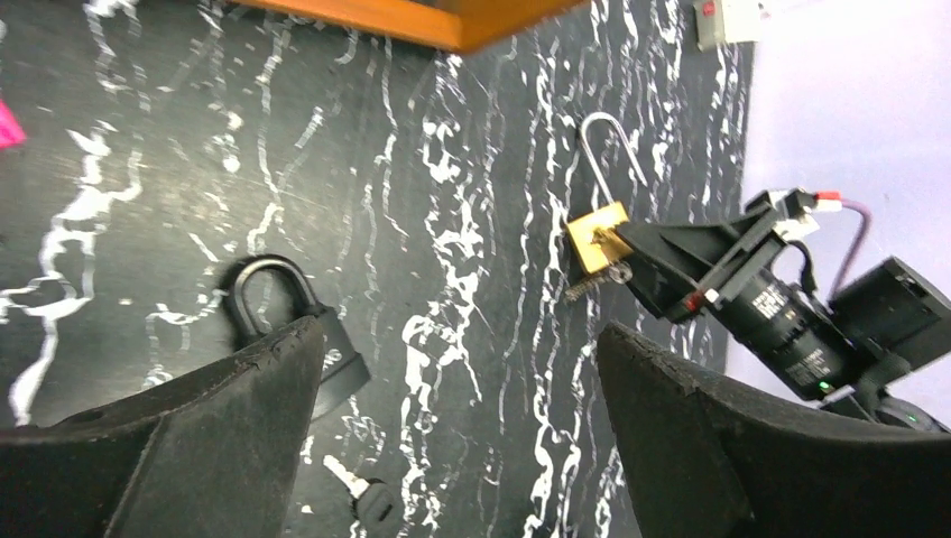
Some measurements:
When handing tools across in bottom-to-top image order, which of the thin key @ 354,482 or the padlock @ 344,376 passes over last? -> the padlock
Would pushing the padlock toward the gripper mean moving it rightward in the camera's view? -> yes
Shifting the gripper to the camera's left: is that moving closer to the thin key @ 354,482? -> yes
